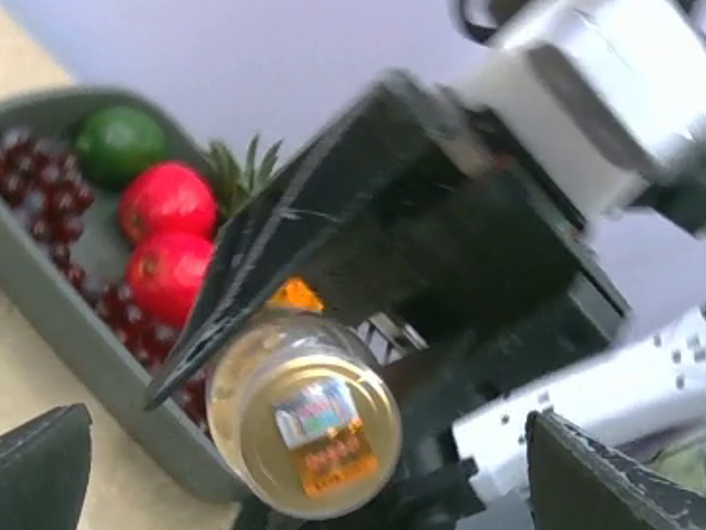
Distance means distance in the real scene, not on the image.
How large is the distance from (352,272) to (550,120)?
87 millimetres

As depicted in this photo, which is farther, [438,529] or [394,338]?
[438,529]

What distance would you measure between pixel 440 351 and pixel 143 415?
319mm

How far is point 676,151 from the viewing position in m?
0.169

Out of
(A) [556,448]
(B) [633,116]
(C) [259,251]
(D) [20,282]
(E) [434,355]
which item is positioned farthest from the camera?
(D) [20,282]

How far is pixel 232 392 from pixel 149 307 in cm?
39.2

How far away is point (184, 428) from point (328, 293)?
0.833 feet

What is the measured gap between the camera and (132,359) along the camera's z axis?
48.0cm

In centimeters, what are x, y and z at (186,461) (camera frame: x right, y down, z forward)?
(-11.3, 13.3, 50.2)

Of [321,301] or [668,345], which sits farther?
[668,345]

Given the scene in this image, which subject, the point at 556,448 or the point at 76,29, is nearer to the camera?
the point at 556,448

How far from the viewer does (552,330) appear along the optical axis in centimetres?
21.2

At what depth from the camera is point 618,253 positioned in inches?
29.41

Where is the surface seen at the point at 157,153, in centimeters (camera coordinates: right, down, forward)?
(-16.9, -9.6, 65.0)

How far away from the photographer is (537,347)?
0.708ft

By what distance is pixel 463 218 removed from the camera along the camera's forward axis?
223 mm

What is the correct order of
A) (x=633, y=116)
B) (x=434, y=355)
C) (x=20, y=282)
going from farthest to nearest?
(x=20, y=282) > (x=434, y=355) > (x=633, y=116)

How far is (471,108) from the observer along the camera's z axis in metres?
0.217

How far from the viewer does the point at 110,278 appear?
58.9cm

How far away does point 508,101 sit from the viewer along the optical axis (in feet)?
0.689

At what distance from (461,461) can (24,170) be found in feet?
1.204

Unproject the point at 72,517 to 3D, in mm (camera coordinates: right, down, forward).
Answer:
(-51, 46, 134)
